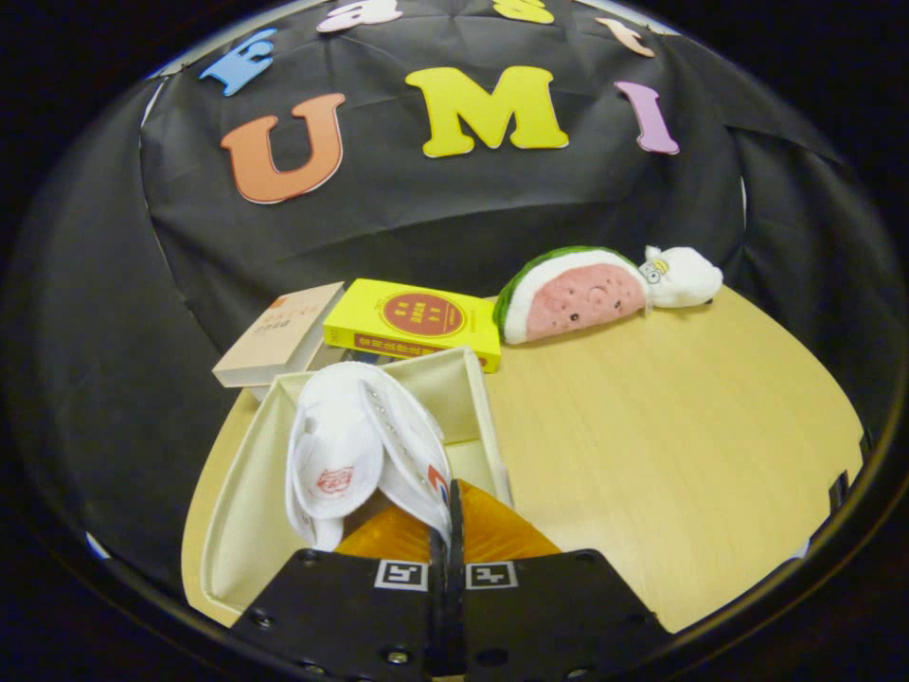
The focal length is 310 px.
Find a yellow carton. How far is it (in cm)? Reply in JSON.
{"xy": [399, 320], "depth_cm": 46.1}
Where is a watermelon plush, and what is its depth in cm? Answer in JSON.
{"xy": [580, 287], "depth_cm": 45.2}
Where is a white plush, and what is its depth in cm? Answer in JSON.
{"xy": [686, 278], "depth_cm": 46.2}
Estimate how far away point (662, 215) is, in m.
0.67
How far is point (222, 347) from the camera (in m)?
0.76
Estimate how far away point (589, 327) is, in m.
0.52
